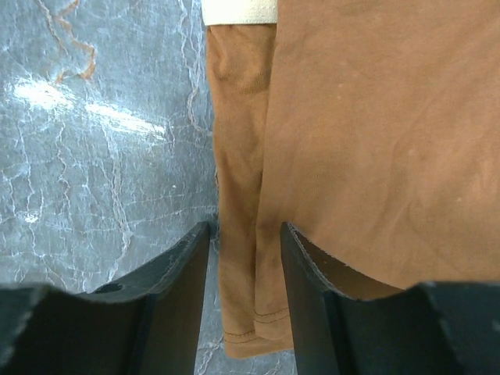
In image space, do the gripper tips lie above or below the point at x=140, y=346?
The gripper tips appear above the point at x=140, y=346 in the photo.
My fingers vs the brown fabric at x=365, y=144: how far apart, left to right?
It's 5.5 centimeters to the right.
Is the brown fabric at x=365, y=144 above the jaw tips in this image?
Yes.
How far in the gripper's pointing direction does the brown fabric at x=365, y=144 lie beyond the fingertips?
Approximately 2.4 centimeters.
